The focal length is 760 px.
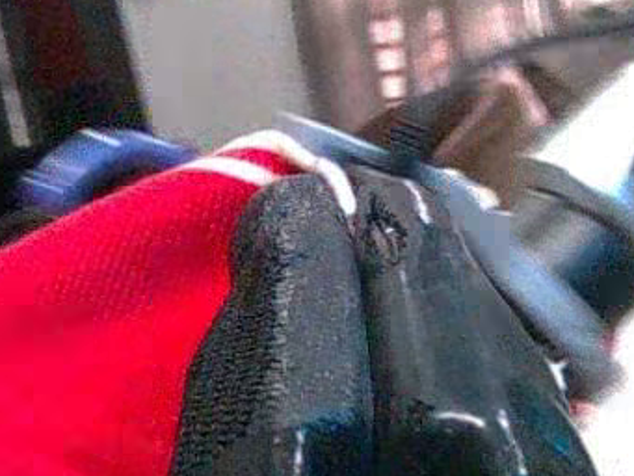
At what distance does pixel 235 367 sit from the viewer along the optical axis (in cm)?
6.4

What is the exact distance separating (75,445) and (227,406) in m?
0.046

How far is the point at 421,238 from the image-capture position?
77mm

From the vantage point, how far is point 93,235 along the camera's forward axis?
0.101 m

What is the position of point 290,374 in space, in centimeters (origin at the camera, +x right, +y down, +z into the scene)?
(-0.2, 1.1, 6.2)

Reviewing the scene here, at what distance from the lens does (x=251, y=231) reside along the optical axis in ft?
0.249

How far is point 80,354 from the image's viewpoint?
102 mm

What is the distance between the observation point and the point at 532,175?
23.2 cm

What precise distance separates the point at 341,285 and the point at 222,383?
0.59 inches

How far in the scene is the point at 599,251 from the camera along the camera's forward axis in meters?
0.220

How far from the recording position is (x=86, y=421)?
0.100 m

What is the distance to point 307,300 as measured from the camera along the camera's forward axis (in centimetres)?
6.8

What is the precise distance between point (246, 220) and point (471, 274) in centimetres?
2.3

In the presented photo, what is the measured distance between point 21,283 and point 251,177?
3.4cm

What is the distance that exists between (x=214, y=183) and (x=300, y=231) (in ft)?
0.109

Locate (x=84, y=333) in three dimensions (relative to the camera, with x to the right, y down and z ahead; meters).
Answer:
(-0.031, 0.013, 0.102)

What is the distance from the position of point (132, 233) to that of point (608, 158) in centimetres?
16.2

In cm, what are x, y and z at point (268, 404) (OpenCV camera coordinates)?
(-0.4, 1.3, 6.0)
